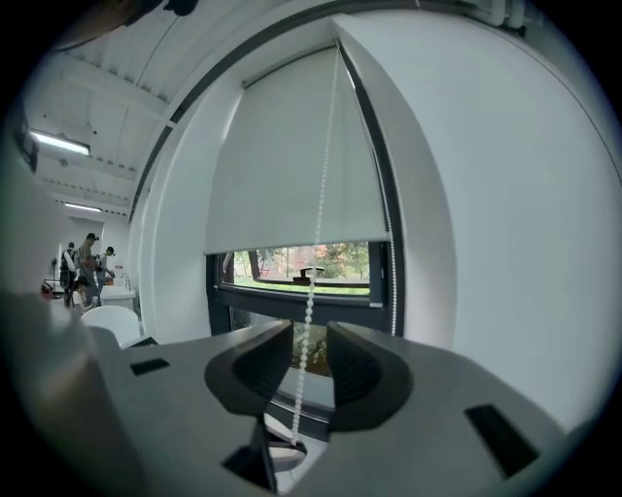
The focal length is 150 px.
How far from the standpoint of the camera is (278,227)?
0.445 meters

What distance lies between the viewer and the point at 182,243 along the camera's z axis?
1.653 feet

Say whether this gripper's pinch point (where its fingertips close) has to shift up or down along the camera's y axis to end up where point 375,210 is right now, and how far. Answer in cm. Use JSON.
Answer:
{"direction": "up", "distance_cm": 15.1}

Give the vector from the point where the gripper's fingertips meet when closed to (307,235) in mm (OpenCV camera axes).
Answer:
(-9, -93, 295)

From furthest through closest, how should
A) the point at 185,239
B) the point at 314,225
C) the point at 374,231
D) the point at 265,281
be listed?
the point at 265,281, the point at 185,239, the point at 314,225, the point at 374,231

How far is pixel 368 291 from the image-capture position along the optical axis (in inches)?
15.15

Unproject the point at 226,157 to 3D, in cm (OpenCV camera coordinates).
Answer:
(-43.8, -46.8, 61.0)

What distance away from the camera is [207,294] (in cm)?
58.5

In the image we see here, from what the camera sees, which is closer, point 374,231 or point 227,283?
point 374,231

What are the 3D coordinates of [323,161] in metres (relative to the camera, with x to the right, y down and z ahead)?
(0.029, -0.269, 0.408)

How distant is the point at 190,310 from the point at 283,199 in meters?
0.615

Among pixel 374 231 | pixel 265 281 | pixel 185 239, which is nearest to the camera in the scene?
pixel 374 231

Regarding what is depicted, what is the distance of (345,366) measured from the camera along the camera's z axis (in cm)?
7.8

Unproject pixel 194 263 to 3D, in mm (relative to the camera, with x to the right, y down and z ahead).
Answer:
(-529, 61, 551)

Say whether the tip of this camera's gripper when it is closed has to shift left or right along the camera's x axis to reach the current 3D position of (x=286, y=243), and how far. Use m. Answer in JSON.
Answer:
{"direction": "left", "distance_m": 0.074}

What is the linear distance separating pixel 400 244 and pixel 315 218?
0.741 ft

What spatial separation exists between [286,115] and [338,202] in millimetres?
498

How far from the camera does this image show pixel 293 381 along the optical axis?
0.609 m

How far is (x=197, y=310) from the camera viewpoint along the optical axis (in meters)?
0.534

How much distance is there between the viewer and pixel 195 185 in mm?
550

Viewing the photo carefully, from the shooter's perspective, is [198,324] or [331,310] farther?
[198,324]

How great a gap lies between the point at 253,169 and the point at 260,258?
468mm

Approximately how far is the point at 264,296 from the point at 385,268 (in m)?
0.399

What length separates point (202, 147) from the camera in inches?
21.77

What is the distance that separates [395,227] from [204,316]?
0.823m

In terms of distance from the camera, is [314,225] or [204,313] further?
[204,313]

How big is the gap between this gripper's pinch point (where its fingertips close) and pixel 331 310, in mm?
320
